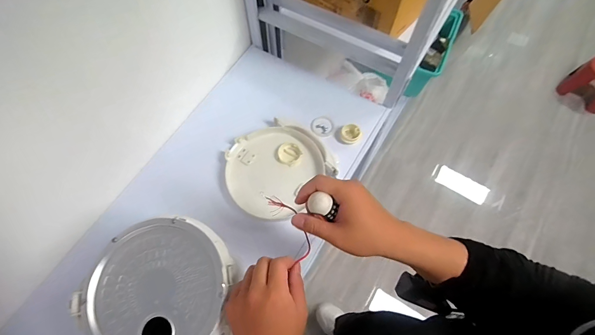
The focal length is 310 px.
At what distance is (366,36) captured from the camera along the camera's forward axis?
704 mm

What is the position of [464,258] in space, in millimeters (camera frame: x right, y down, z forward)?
(194, 106, 368)

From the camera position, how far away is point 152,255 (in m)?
0.410

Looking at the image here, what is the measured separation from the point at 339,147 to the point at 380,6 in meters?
0.348

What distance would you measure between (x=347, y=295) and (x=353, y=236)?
1184 mm

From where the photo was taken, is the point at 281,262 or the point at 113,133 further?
the point at 113,133

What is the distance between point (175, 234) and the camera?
416mm

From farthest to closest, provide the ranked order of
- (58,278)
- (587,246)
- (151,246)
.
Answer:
(587,246) → (58,278) → (151,246)

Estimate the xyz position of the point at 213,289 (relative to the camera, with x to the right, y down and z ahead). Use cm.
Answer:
(-11.0, 15.9, 39.0)

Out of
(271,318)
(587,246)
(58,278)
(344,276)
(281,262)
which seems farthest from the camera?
(587,246)

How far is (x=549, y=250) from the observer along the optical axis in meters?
1.710

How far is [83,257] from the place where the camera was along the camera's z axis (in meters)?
0.642

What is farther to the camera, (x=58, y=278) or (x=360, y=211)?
(x=58, y=278)

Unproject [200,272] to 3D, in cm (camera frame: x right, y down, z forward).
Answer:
(-12.9, 14.0, 40.0)

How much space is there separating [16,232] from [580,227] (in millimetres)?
2309

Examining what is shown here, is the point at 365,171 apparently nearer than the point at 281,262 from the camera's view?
No

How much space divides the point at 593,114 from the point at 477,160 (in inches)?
28.36

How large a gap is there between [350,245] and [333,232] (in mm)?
24

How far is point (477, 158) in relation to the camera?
6.213 feet

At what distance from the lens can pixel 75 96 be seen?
599 mm

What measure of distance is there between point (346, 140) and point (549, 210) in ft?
5.347

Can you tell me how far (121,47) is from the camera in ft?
2.087

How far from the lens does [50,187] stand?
617 millimetres
